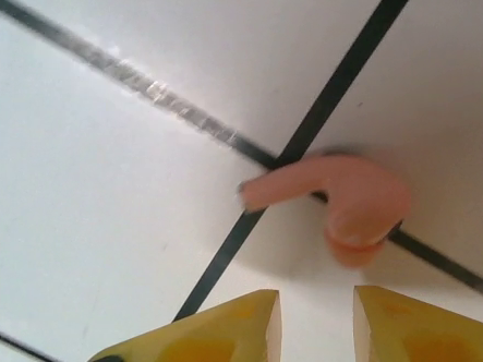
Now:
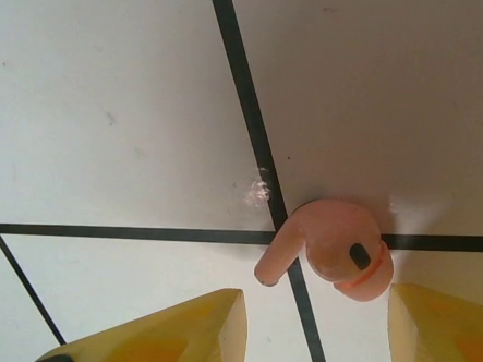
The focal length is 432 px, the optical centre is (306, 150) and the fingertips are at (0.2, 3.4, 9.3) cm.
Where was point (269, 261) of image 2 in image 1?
[264, 189]
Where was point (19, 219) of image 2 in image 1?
out of view
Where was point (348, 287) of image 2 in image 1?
[342, 250]
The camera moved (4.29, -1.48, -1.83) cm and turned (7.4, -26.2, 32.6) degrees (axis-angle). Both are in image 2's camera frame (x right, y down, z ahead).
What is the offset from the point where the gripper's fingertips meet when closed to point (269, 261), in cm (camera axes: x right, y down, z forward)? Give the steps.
Match in image 1: (264, 189)
Lens distortion: small
With the camera's turn undone = (264, 189) rotated by (-7.4, 26.2, -32.6) degrees = (508, 208)
Parallax in x = 508 − 269 = 239 px
Pixels from centre = 508 − 306 = 202 px
Depth = (focal length × move right − pixels from centre × move ahead) / parallax = (432 × 4.29 − 202 × (-1.83)) / 239 = (1853.28 − (-369.66)) / 239 = 2222.94 / 239 = 9.3 cm
Right of the camera = (x − centre x) × depth / focal length = (269 − 306) × 9.3 / 432 = -0.8 cm
Down from the camera = (y − centre y) × depth / focal length = (261 − 150) × 9.3 / 432 = 2.4 cm
Offset = (right, down, depth) − fingertips = (-0.8, 2.4, 9.3) − (0.2, 3.4, 9.3) = (-1.0, -1.0, 0.0) cm
Would the fingertips close on that exact spot? yes
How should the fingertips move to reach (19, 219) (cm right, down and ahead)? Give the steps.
Match in image 1: out of view, so can't triangulate
Depth by eye ≈ 12.7 cm
Right of the camera = (x − centre x) × depth / focal length = (19 − 306) × 12.7 / 432 = -8.4 cm
Down from the camera = (y − centre y) × depth / focal length = (219 − 150) × 12.7 / 432 = 2.0 cm
Offset = (right, down, depth) − fingertips = (-8.4, 2.0, 12.7) − (0.2, 3.4, 9.3) = (-8.6, -1.4, 3.4) cm
Would the fingertips close on that exact spot? no
